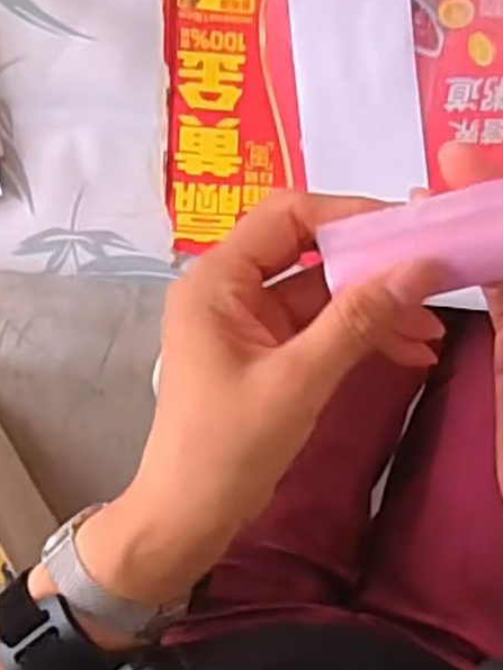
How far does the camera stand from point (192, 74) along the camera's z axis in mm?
587

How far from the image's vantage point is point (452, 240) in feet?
0.984

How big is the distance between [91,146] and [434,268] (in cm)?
33.8

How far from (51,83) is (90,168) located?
0.187ft

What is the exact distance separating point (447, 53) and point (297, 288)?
1.010 feet

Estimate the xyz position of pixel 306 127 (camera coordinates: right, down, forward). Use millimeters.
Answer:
(38, -132, 585)

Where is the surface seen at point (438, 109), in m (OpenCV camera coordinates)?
(0.125, -0.146, 0.588)

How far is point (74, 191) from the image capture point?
0.582 meters

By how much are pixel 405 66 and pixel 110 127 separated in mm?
196

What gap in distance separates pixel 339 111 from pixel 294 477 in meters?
0.241

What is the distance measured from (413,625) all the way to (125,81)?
39.8cm

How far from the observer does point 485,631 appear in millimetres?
516

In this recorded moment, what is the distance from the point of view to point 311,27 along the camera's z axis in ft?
1.932

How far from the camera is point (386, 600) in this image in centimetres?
55.4

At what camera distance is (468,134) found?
0.587 m

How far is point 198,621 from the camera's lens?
1.635 ft

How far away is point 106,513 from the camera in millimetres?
325

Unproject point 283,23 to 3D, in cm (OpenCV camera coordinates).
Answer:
(2.2, -19.8, 59.1)
